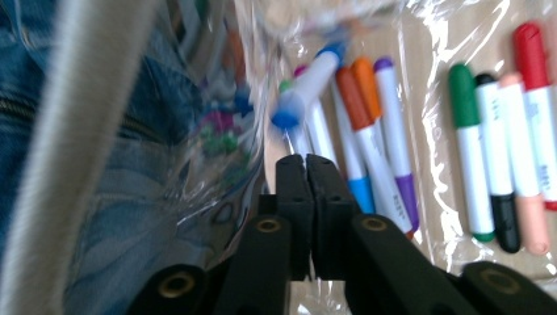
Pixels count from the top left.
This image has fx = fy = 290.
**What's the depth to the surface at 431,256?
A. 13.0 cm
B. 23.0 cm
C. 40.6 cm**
B

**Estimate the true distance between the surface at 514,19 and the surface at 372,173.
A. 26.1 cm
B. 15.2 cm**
B

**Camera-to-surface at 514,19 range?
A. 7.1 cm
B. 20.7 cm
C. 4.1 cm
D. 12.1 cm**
B

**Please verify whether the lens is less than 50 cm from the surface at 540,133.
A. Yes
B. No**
A

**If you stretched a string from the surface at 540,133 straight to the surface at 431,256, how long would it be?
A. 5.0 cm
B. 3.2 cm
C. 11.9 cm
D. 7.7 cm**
C

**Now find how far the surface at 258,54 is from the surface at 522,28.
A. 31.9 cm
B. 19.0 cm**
B

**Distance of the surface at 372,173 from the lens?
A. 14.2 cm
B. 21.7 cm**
B

